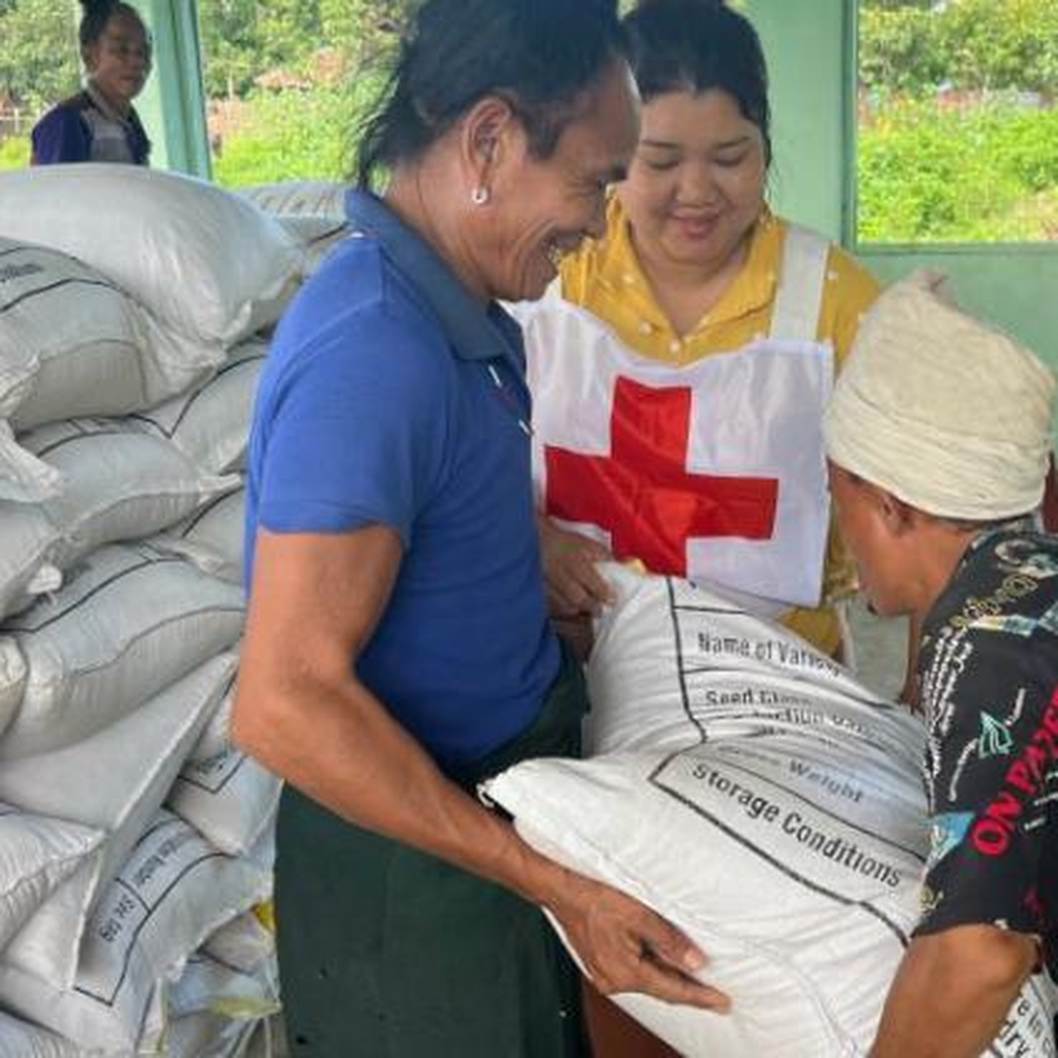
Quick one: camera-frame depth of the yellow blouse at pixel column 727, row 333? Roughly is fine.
2.2 m
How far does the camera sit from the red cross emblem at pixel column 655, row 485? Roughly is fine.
2.2 m
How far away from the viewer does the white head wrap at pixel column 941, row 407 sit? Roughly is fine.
1.6 m
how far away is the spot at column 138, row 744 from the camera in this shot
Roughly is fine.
2.3 m
